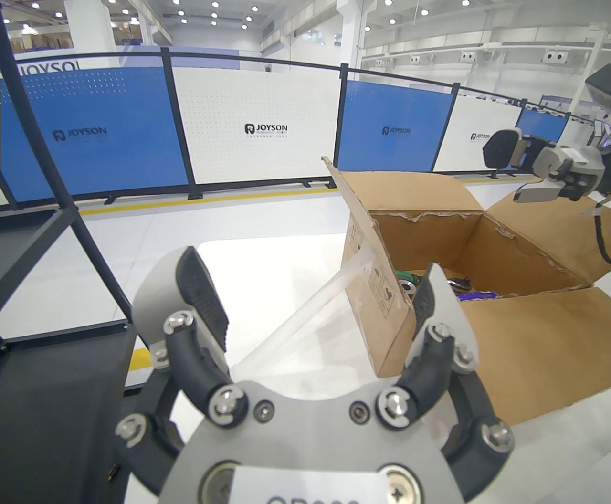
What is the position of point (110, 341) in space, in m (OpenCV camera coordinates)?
(-0.527, 0.232, 0.570)

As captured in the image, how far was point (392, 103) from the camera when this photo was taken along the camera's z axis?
2.359 meters

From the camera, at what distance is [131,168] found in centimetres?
192.6

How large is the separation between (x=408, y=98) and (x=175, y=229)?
2.645 m

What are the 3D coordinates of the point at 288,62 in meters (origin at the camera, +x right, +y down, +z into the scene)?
(-0.196, -1.637, 1.896)

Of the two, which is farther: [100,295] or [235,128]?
[235,128]

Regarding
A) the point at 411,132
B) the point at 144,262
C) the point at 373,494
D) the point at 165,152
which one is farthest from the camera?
the point at 411,132

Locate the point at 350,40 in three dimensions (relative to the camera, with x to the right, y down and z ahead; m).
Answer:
(0.643, -3.489, 3.578)

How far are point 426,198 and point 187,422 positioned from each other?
0.549 meters

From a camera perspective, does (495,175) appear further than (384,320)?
Yes

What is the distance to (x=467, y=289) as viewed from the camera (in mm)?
470

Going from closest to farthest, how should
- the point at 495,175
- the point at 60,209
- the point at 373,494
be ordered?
the point at 373,494
the point at 60,209
the point at 495,175

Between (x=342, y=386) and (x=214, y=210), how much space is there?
203.5cm

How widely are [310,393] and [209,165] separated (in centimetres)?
231.1

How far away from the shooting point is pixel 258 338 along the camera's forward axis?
0.384 meters

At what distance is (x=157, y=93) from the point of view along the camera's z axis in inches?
66.80

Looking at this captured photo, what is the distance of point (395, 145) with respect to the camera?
104.31 inches

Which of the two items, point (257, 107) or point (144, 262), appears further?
point (257, 107)

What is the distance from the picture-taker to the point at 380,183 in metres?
0.477

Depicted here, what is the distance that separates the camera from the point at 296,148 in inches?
92.05

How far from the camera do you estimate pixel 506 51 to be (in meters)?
4.041

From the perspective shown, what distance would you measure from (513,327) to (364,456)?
0.915 feet

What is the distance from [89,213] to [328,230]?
6.837ft
